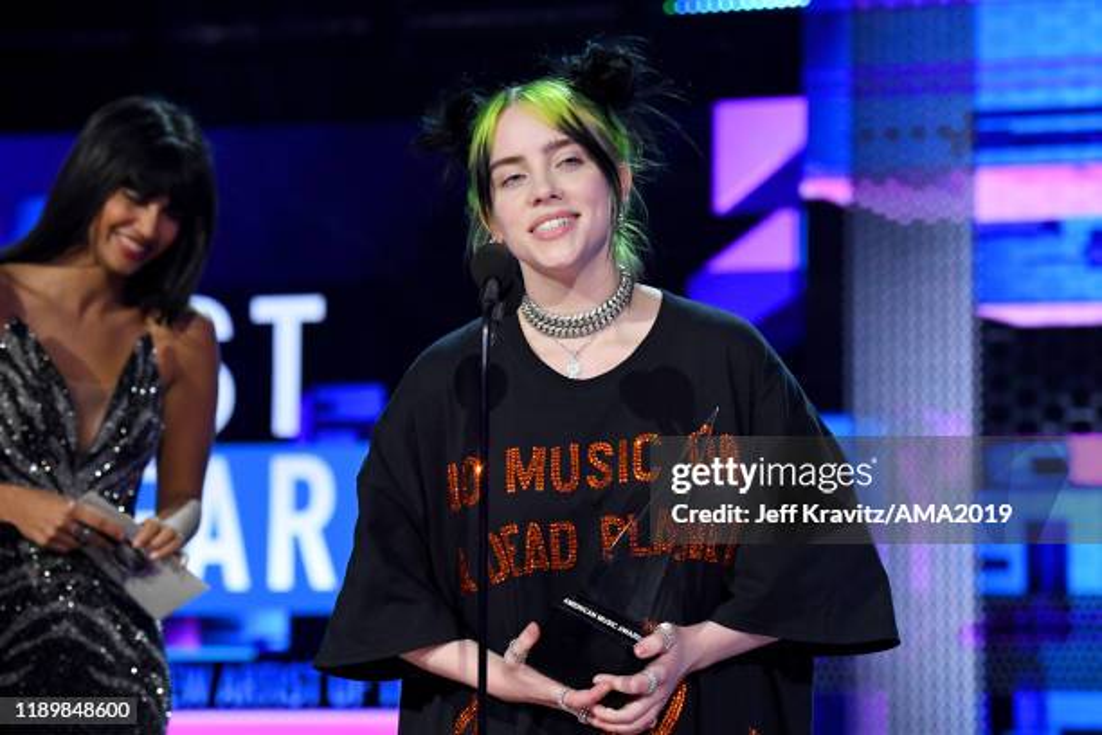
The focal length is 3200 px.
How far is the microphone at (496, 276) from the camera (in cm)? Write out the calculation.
Edges: (496, 242), (496, 306)
Actual size across the view ≈ 8.5 cm
Apparent size = 306 − 242 = 64 px
Depth = focal length × actual size / apparent size = 3200 × 8.5 / 64 = 425.0 cm
